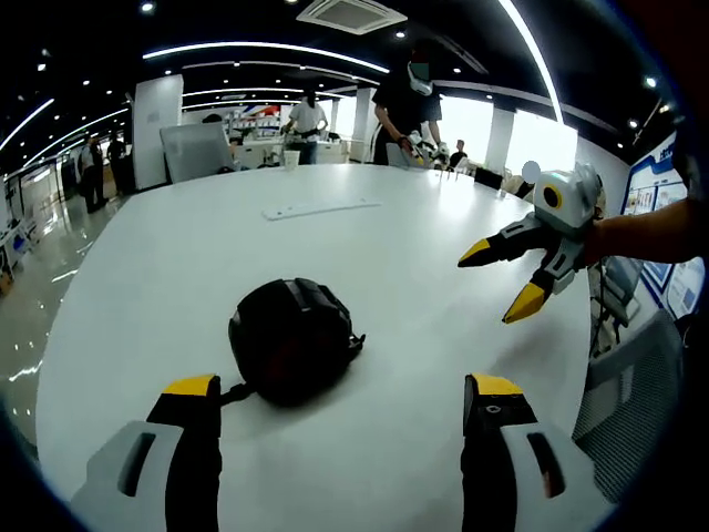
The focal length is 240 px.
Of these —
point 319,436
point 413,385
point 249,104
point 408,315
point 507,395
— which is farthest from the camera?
point 249,104

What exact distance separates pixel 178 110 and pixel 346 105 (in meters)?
4.32

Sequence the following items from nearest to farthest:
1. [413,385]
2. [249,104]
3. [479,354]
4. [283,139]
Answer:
[413,385] → [479,354] → [283,139] → [249,104]

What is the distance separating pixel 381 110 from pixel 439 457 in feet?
5.33

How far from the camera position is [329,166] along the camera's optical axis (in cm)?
102.6

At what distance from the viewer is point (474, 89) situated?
3566 mm

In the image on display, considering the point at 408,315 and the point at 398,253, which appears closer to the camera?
the point at 408,315

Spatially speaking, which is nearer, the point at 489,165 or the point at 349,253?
the point at 349,253

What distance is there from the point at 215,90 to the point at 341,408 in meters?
6.76

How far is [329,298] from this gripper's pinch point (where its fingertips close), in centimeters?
5.8

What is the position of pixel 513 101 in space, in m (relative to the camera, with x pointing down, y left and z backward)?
(-3.656, -3.579, -3.113)

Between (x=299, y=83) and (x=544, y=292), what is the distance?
7028 mm

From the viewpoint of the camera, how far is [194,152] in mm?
833

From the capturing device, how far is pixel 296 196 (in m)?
0.58

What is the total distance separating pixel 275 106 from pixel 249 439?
22.229 ft

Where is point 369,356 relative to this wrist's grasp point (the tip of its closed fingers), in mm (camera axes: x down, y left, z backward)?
(24, -16, -94)

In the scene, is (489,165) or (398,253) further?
(489,165)

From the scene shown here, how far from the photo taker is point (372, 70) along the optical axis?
4.01 meters

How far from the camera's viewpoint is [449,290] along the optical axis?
30.8cm

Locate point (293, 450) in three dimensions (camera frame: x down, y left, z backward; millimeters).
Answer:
(132, 41, -129)

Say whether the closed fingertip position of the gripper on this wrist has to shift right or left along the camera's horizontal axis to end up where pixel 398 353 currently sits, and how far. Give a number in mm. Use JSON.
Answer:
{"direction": "right", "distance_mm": 44}

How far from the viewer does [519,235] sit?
20.3 centimetres

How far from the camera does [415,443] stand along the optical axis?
140 mm

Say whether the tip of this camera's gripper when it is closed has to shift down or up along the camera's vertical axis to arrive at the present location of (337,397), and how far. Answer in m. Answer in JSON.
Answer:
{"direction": "down", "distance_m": 0.047}

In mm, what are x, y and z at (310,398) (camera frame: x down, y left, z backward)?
(105, 31, -169)

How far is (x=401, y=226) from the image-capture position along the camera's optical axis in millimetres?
487

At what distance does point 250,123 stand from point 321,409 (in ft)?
20.49
